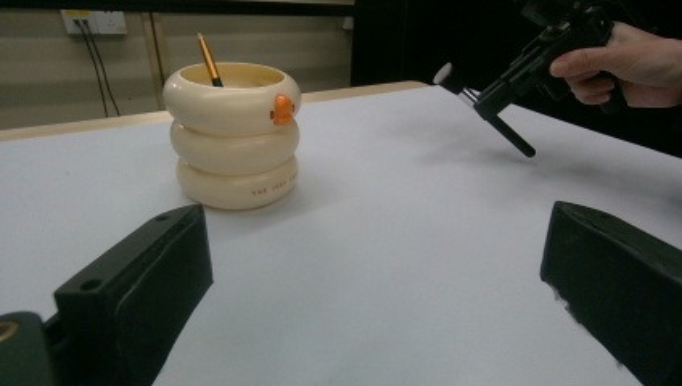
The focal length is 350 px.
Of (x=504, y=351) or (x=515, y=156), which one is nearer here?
(x=504, y=351)

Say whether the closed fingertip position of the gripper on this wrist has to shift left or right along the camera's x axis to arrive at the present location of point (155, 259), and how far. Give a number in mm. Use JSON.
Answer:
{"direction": "left", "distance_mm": 46}

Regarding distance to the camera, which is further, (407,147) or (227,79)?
(407,147)

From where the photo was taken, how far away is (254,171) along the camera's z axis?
0.877ft

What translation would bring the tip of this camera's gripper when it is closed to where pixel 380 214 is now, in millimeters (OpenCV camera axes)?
(24, 11, 188)

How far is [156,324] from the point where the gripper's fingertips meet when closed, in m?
0.067

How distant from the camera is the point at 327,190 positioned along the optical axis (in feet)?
1.073

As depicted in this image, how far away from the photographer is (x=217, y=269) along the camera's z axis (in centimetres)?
23.1

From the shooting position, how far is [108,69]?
1.253m

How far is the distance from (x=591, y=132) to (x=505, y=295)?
43.5 centimetres

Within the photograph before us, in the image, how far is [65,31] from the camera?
3.705 feet

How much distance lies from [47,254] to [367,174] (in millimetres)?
264

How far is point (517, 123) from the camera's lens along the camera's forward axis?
0.539 m

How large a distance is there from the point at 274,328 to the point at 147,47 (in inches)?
57.03

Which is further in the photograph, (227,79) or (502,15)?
(502,15)

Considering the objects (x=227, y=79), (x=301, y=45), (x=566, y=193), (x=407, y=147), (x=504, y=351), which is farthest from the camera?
(x=301, y=45)

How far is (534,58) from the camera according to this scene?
359 mm

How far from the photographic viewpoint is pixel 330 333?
19.8 centimetres

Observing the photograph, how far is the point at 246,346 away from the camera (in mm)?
187

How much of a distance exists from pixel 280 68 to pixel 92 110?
820mm

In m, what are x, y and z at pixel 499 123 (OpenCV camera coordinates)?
(0.177, -0.079, 0.390)

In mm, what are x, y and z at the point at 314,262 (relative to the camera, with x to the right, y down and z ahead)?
(-19, 49, 245)

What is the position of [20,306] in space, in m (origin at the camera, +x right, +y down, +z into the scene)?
(-0.180, 0.063, 0.195)

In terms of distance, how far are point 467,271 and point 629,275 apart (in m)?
0.199

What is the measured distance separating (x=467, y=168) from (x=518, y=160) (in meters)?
0.083

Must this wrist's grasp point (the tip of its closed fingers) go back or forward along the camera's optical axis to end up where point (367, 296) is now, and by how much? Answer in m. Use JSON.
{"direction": "forward", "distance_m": 0.110}

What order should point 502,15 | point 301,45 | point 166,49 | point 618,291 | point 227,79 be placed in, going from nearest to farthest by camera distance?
point 618,291 → point 227,79 → point 502,15 → point 166,49 → point 301,45
